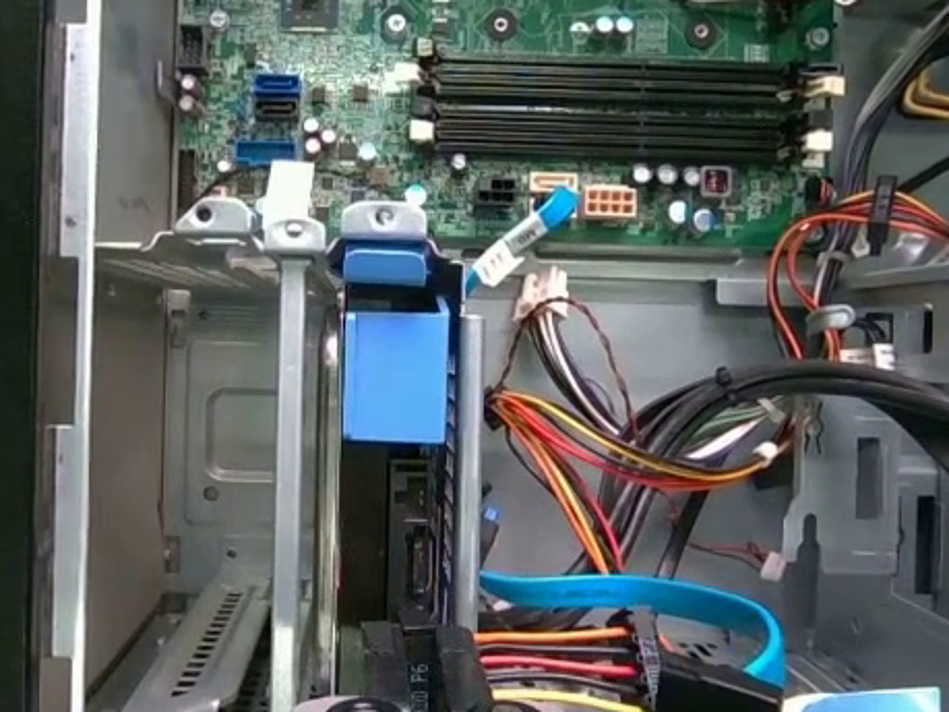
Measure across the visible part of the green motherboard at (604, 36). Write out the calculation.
Actual size ~ 24.1 cm
Edge pixels: (183, 25), (832, 43)
Apparent size = sqrt((832 - 183)**2 + (43 - 25)**2) = 649 px
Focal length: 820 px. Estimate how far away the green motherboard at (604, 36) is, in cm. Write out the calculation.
Depth = focal length * actual size / apparent size = 820 * 24.1 / 649 = 30.4 cm
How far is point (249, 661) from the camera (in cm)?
23.7
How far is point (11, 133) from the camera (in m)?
0.15
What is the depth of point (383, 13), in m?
0.30
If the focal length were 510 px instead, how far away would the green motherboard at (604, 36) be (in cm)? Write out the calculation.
Depth = focal length * actual size / apparent size = 510 * 24.1 / 649 = 18.9 cm
